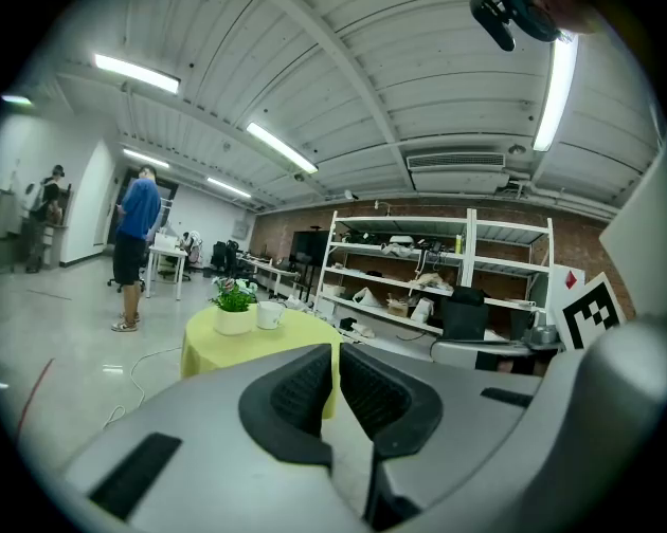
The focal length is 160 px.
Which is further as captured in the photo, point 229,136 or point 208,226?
point 208,226

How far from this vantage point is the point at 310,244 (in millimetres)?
3565

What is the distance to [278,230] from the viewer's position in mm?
5380

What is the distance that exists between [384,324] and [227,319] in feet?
8.788

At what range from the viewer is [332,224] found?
2877 mm

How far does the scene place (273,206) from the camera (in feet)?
19.056

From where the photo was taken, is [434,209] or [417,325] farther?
[434,209]

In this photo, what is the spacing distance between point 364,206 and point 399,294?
6.833 ft

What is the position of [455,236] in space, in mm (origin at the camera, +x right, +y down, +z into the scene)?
(1994, -494, 2232)

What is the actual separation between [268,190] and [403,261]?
4674 mm

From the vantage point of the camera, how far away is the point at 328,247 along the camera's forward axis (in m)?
2.847

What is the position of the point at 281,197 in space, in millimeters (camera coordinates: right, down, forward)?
(-1834, -2432, 5233)

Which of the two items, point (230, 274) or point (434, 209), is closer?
point (434, 209)

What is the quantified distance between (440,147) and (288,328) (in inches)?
118.43

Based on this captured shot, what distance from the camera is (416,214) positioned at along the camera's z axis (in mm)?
2746

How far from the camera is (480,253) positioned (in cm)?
203.9

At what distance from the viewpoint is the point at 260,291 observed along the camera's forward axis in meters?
4.461

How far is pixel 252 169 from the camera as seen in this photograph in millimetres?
3519

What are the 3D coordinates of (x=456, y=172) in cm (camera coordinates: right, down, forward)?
(182.8, -139.5, 183.8)

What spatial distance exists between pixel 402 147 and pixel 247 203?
19.684 feet

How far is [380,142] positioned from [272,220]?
4803 millimetres

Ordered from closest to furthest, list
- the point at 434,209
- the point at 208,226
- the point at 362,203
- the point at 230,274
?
the point at 434,209, the point at 230,274, the point at 362,203, the point at 208,226

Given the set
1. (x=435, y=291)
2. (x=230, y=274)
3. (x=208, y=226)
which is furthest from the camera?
(x=208, y=226)
